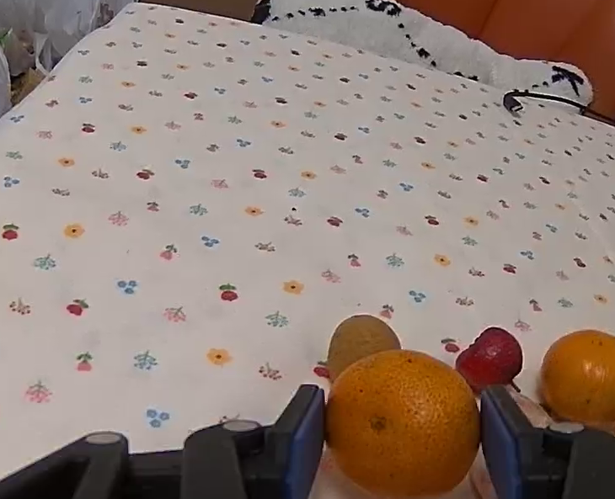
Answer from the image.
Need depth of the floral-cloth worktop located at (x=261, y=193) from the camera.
293 mm
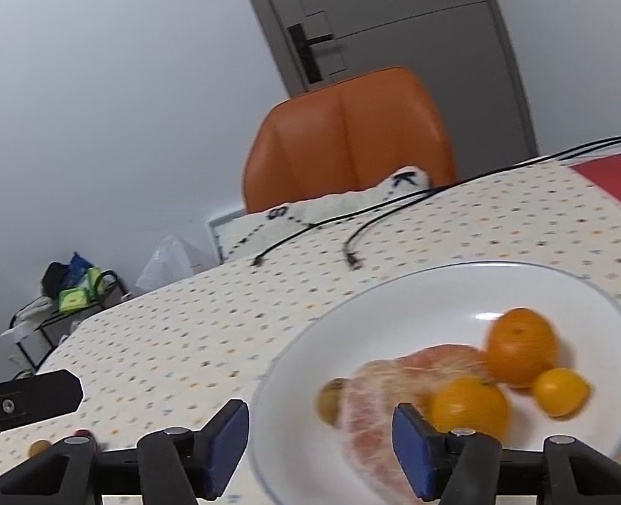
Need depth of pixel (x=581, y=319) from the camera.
221 mm
